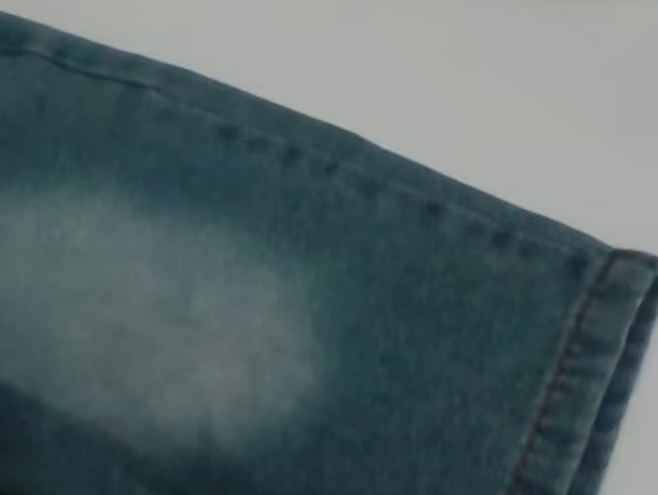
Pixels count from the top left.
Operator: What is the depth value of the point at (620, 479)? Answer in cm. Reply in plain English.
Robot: 34.3 cm from the camera.
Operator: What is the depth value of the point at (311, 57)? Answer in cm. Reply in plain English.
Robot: 47.2 cm from the camera.
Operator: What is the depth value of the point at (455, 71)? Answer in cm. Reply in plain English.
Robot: 46.0 cm from the camera.
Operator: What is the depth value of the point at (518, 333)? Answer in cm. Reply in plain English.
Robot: 37.6 cm from the camera.
